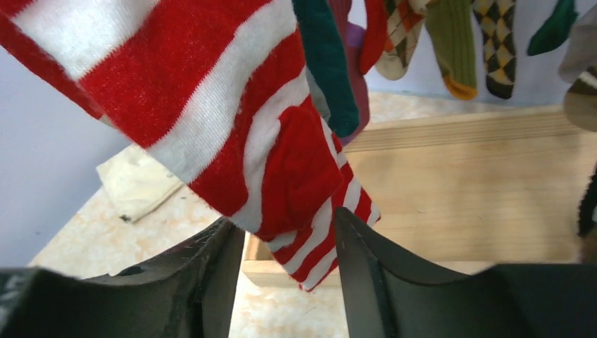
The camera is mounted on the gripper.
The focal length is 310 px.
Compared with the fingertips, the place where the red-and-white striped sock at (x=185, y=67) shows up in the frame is higher.
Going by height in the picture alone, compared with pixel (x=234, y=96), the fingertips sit lower.
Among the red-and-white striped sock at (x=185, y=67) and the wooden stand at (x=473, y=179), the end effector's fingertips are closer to the red-and-white striped sock.
